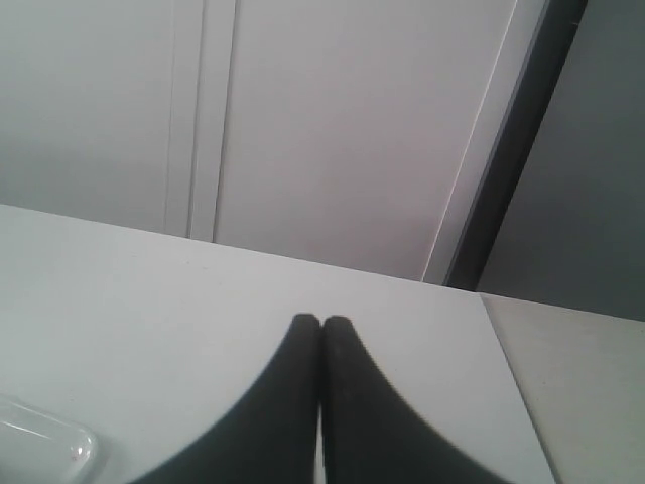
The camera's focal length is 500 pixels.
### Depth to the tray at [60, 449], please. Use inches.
~17 in

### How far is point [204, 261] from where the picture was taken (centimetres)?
~72 cm

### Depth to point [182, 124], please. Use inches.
~42 in

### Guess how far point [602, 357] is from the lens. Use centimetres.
~70 cm

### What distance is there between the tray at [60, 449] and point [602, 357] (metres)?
~0.67 m

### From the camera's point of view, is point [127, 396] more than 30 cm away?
Yes

